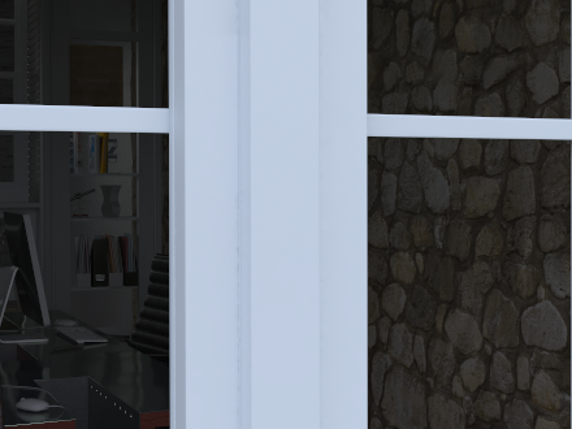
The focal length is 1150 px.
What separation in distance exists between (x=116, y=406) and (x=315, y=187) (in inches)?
92.5

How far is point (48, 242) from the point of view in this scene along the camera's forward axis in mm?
6603

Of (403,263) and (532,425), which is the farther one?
(403,263)

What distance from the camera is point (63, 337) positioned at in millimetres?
4554

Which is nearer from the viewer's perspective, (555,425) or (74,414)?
(555,425)

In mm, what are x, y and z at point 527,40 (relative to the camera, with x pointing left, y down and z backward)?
(-691, -499, -3247)

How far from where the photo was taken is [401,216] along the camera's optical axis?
13.1ft

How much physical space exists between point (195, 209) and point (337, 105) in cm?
17

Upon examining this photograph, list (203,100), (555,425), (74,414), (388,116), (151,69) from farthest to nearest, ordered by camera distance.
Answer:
(151,69) > (74,414) > (555,425) > (388,116) > (203,100)

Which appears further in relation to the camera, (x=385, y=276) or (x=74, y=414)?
(x=385, y=276)

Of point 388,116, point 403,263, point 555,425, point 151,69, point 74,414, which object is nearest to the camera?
point 388,116

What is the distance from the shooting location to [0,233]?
21.7 feet

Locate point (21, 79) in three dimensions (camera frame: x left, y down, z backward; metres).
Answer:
(1.52, -0.78, -6.87)

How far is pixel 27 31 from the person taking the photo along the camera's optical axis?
6.88 metres

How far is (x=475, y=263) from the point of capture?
3527 mm

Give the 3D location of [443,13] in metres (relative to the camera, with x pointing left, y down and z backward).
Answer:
(-0.51, -0.65, -3.69)

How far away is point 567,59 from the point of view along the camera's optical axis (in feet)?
10.0

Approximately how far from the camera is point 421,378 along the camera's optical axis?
3880 millimetres

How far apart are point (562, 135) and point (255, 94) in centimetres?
37

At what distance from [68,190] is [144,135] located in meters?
0.54

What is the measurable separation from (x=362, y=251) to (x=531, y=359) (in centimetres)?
225

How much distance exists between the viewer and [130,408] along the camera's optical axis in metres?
3.17

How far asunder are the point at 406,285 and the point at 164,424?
1.19 metres
